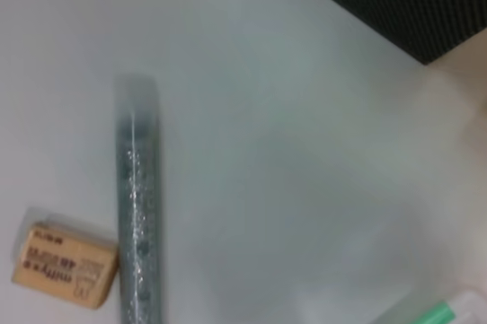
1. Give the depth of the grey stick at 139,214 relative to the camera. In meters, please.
The grey stick at 139,214 sits about 0.194 m away.
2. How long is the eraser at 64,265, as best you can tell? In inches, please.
Roughly 1.3 in.
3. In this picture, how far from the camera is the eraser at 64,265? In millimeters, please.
Close to 192 mm.
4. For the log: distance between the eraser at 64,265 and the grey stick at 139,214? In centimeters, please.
Approximately 3.1 cm.
